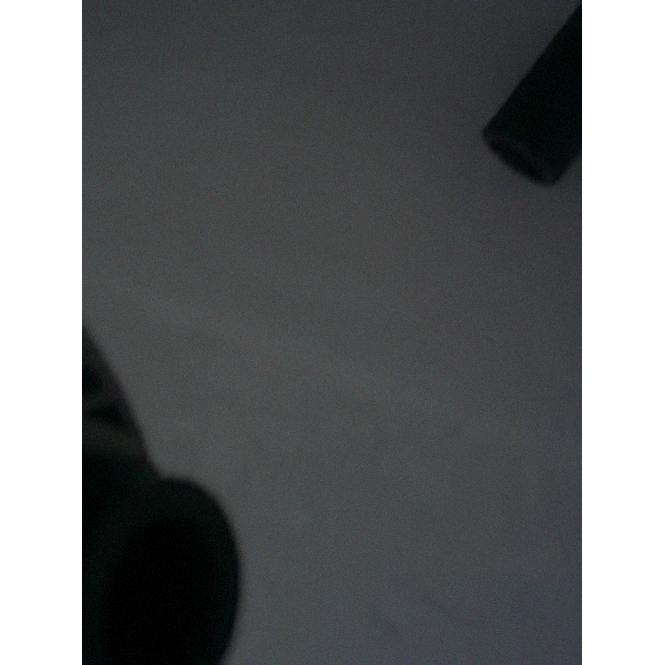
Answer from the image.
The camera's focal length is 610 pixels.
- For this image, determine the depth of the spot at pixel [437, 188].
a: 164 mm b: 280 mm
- b
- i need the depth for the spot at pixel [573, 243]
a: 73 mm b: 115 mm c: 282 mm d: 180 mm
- c
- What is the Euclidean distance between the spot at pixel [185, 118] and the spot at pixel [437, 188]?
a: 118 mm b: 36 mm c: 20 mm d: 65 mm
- a
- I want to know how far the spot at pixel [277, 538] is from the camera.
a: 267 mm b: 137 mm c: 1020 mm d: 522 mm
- a
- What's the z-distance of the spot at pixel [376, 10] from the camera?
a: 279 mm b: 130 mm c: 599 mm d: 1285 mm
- a
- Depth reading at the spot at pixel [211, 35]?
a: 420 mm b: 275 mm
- b
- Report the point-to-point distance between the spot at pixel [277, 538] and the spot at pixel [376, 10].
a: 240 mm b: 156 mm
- a
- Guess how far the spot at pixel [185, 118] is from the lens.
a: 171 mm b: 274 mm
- b
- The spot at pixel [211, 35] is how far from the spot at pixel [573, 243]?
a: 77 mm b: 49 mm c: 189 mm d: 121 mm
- c
